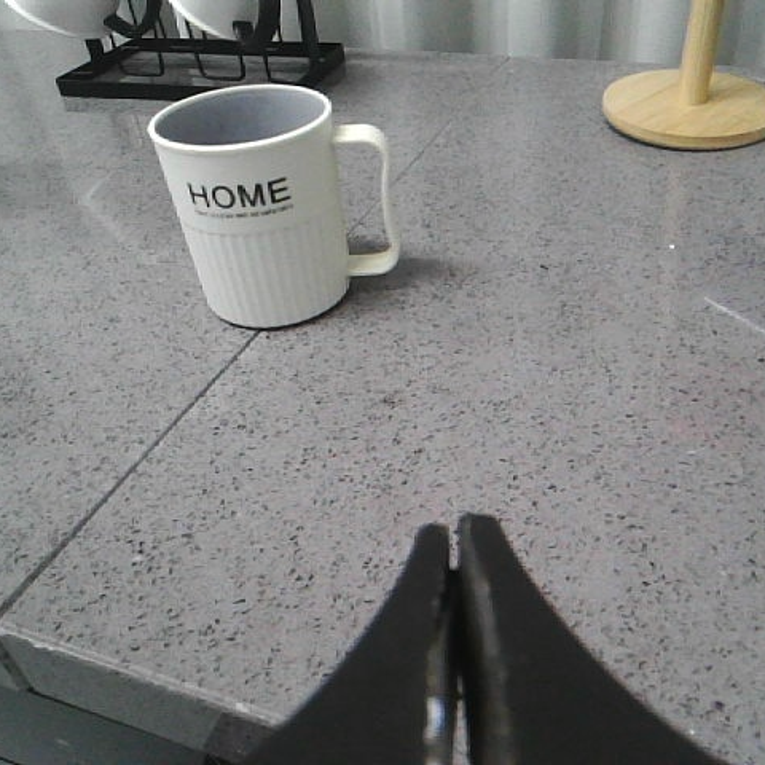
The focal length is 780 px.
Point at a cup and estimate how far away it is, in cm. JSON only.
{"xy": [246, 152], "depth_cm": 33.0}
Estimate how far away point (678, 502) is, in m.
0.29
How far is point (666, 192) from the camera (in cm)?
49.1
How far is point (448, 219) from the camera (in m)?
0.48
